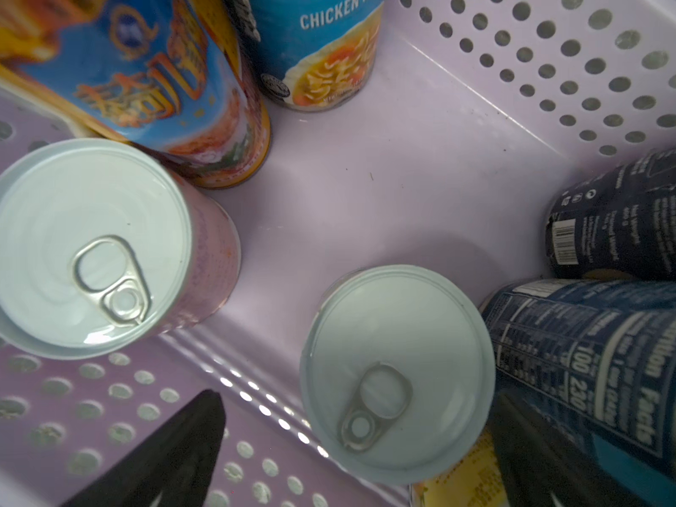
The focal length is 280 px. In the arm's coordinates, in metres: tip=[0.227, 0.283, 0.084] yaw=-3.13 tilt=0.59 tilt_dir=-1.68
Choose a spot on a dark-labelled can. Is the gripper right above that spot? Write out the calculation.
Dark-labelled can: at (629, 360)
Where the gripper would land: (353, 395)
Error right in the image ≈ 0.078 m
Error up in the image ≈ 0.018 m
Image right, in the arm's axes = (cos(yaw), sin(yaw)) = (cos(-3.13), sin(-3.13)) = (-1.000, -0.012)
Image up, in the arm's axes = (-sin(yaw), cos(yaw)) = (0.012, -1.000)
Move = error right × image right + error up × image up = 0.078 × (-1.000, -0.012) + 0.018 × (0.012, -1.000) = (-0.078, -0.019) m
Target = tip + move = (0.227, 0.283) + (-0.078, -0.019) = (0.149, 0.264) m
Length of the move = √((-0.078)² + (-0.019)²) = 0.080 m
Lined up (within 0.02 m)? 0.080 ≥ 0.02, so no
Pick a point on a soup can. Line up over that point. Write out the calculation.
Soup can: at (102, 252)
Where the gripper would land: (353, 395)
Error right in the image ≈ -0.093 m
Error up in the image ≈ 0.048 m
Image right, in the arm's axes = (cos(yaw), sin(yaw)) = (cos(-3.13), sin(-3.13)) = (-1.000, -0.012)
Image up, in the arm's axes = (-sin(yaw), cos(yaw)) = (0.012, -1.000)
Move = error right × image right + error up × image up = -0.093 × (-1.000, -0.012) + 0.048 × (0.012, -1.000) = (0.094, -0.047) m
Target = tip + move = (0.227, 0.283) + (0.094, -0.047) = (0.321, 0.236) m
Length of the move = √(0.094² + (-0.047)²) = 0.105 m
Already lined up (within 0.02 m)? 0.105 ≥ 0.02, so no
